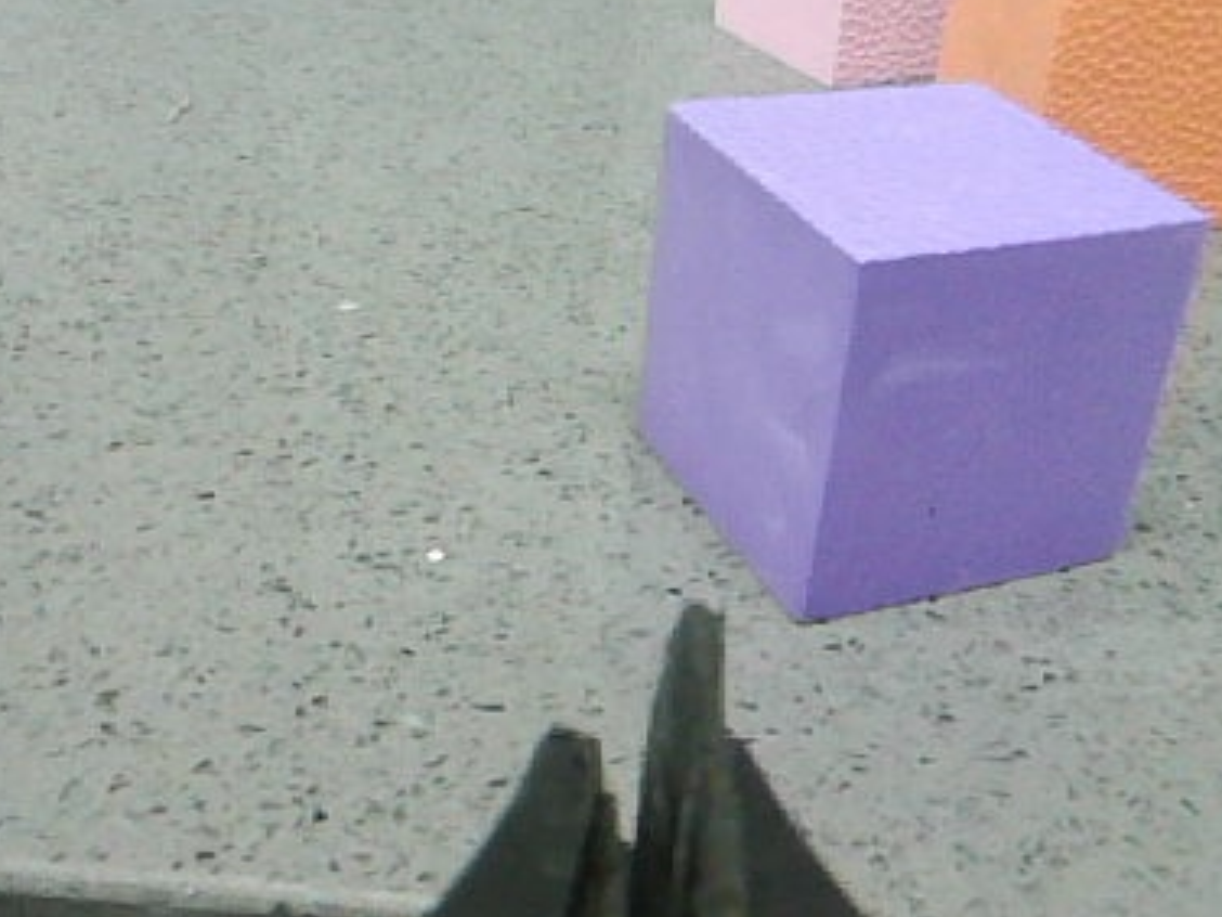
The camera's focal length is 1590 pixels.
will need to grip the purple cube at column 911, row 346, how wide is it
8.4cm or so.

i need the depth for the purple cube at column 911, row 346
I'd estimate 21.6cm.

